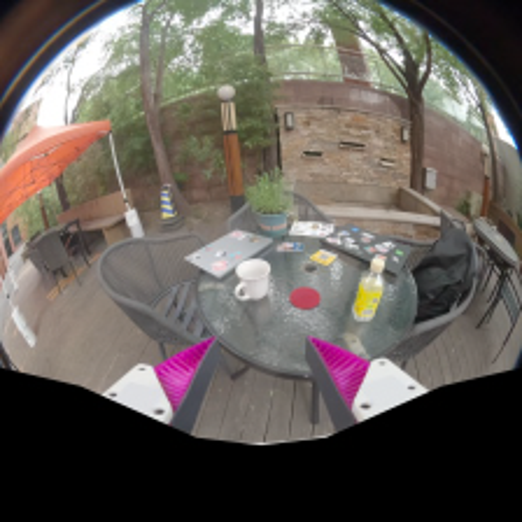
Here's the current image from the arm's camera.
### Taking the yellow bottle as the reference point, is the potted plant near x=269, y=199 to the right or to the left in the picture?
left

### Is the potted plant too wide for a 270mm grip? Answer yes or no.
no

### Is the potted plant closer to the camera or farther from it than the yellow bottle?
farther

